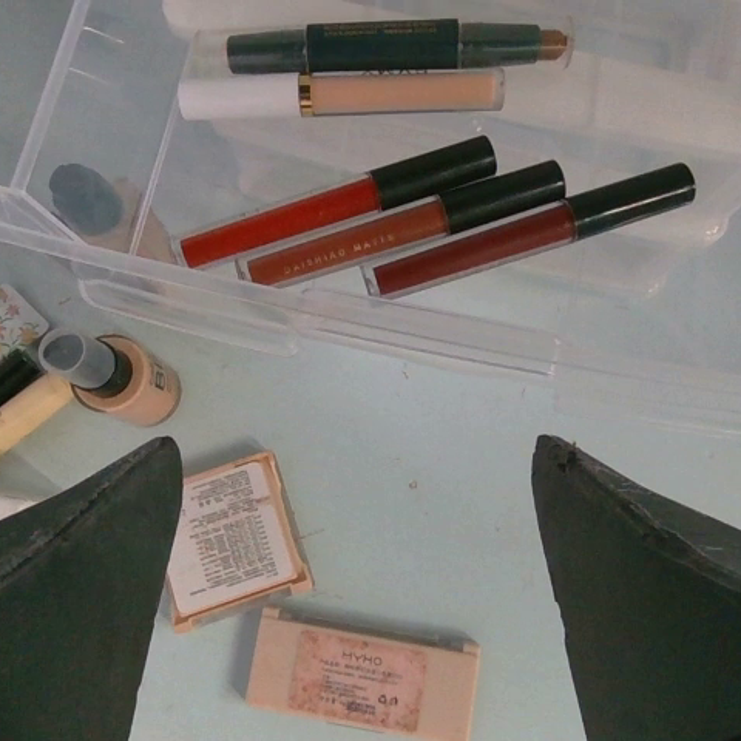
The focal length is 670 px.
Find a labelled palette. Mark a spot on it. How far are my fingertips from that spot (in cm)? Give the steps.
Where the fingertips would meet: at (356, 452), depth ≈ 14.9 cm
Labelled palette: at (238, 537), depth ≈ 32.0 cm
Forward = object depth - fingertip depth = 32.0 - 14.9 = 17.1 cm
Right of the fingertips ≈ -5.9 cm
Down from the fingertips ≈ 6.2 cm
Distance = √(forward² + right² + down²) = √(17.1² + (-5.9)² + 6.2²) = 19.1 cm
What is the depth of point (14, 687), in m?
0.079
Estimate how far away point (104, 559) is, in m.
0.105
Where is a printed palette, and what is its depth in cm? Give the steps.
Position in the image: (362, 676)
Edge pixels: (252, 654), (475, 693)
Span in pixels = √((475 - 252)² + (693 - 654)²) = 226 px
True span ≈ 10.5 cm
Distance from the camera = focal length × true span / span in pixels = 670 × 10.5 / 226 = 31.1 cm
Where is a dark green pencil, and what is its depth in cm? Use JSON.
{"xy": [392, 42], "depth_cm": 21.0}
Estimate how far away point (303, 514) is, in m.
0.333
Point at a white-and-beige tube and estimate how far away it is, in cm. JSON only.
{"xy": [338, 96], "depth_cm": 21.3}
